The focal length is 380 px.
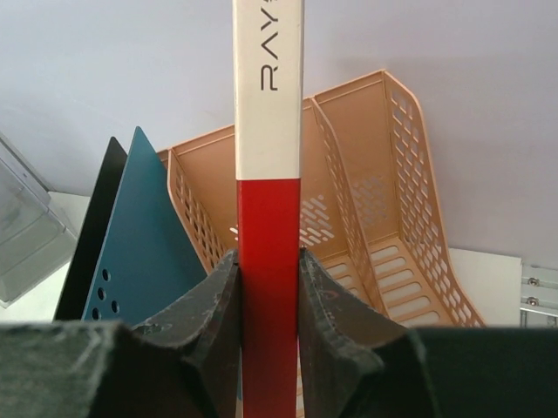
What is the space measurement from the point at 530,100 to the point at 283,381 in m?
0.372

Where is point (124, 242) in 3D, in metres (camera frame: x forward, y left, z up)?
(0.273, 0.113, -0.025)

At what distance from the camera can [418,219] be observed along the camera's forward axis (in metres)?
0.459

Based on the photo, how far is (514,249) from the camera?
49.8 cm

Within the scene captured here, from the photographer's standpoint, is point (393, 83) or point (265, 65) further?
point (393, 83)

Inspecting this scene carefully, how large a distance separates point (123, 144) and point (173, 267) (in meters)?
0.465

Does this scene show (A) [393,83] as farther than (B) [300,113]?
Yes

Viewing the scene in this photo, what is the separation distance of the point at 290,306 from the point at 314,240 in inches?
16.65

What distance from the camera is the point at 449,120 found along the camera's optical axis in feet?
1.354

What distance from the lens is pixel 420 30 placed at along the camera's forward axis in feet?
1.185

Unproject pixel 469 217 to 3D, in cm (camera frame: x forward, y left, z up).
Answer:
(49.3, -24.9, -1.1)

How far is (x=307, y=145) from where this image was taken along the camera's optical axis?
0.440m

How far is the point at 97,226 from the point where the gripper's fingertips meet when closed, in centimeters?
18.6

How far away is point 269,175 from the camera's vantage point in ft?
0.372

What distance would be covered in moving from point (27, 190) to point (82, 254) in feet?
1.753

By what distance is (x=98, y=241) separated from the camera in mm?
269

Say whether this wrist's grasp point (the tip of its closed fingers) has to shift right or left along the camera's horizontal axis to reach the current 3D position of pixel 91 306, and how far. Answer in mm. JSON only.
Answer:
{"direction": "left", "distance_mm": 107}

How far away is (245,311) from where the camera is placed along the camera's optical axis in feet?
0.412

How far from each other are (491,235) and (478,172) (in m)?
0.106

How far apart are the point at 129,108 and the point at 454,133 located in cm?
50.7

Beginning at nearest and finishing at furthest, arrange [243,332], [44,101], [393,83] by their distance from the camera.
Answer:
[243,332] < [393,83] < [44,101]

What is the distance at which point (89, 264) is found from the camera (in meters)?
0.251

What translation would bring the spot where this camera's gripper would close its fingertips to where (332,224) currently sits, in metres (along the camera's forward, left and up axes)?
(0.377, -0.078, -0.002)

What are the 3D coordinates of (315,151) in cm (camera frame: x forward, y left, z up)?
(44.5, -4.2, 6.7)

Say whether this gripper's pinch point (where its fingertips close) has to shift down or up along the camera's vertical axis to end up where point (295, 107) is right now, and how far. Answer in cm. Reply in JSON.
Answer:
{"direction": "up", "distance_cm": 4.9}

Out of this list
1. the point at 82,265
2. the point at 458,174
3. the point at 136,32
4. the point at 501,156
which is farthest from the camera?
the point at 136,32
